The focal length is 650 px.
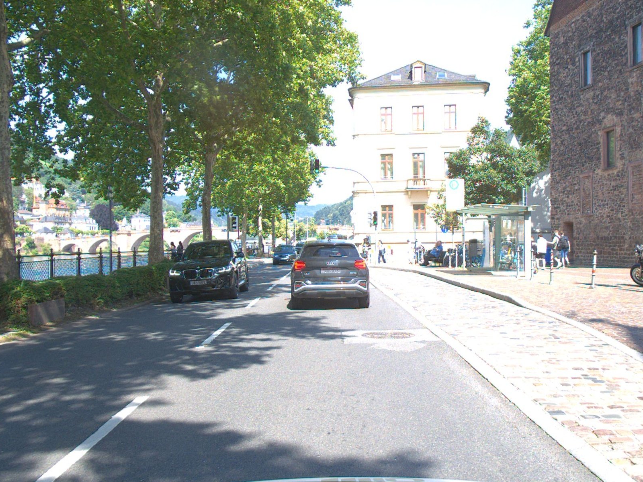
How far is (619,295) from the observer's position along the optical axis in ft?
45.5

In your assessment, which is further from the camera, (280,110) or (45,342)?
(280,110)

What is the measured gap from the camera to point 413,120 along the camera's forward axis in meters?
54.9

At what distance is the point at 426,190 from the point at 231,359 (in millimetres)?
47340

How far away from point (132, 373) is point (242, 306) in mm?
7874

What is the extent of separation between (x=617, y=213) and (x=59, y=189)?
27.1 metres

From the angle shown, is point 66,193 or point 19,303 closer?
point 19,303

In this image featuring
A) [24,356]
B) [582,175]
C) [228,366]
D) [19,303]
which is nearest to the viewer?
[228,366]

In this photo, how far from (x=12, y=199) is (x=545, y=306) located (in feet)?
36.4

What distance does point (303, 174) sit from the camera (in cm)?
5922

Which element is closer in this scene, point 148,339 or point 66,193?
point 148,339

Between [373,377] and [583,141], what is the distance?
34.1 meters

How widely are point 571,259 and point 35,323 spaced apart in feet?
95.8

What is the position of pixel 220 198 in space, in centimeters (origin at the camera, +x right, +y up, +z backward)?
(-978, 389, -6279)

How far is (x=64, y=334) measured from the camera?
12.2m

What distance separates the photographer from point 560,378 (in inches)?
267

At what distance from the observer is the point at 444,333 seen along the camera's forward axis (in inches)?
397

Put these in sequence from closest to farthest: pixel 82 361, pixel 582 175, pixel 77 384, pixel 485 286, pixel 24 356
pixel 77 384, pixel 82 361, pixel 24 356, pixel 485 286, pixel 582 175

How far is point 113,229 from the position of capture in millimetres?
28494

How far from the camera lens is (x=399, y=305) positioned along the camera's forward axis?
48.7 ft

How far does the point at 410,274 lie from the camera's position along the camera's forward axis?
27.2m

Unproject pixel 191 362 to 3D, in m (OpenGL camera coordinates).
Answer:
(-1.66, -1.48, -8.35)

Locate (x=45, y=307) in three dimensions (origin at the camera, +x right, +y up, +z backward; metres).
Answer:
(-5.56, -1.28, -13.25)
